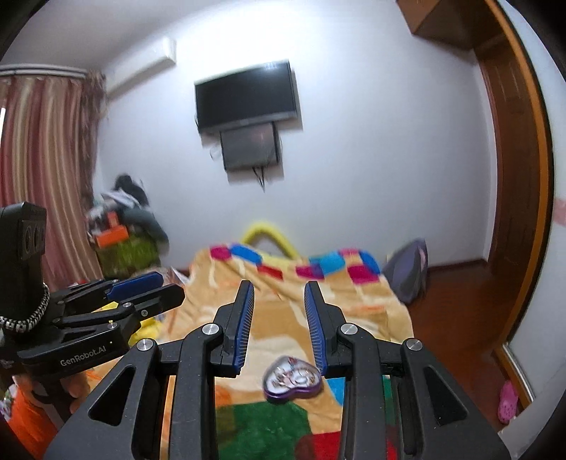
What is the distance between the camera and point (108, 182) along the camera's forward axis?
1757 mm

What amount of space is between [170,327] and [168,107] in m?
1.69

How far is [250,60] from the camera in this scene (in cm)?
125.2

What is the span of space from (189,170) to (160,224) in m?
0.58

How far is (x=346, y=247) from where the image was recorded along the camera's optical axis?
5.187 ft

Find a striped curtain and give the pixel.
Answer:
[43,159]

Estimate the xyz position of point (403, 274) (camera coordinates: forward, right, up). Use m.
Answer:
(1.272, 0.860, -0.271)

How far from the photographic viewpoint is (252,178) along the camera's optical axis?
5.052 feet

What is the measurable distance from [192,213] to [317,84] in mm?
1384

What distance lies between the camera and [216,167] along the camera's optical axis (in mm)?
1555

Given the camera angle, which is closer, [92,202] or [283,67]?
[283,67]

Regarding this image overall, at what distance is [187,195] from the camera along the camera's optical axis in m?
1.66

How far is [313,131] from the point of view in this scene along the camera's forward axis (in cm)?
136.9

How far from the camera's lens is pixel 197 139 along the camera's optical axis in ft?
4.95

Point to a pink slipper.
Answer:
(507, 403)

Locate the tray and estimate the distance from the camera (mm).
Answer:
(293, 384), 316 mm

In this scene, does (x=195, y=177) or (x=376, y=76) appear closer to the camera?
(x=376, y=76)

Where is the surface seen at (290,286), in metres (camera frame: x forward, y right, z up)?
(0.774, 0.053, -0.189)

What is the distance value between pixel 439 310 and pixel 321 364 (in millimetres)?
1585

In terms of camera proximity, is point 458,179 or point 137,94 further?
point 137,94
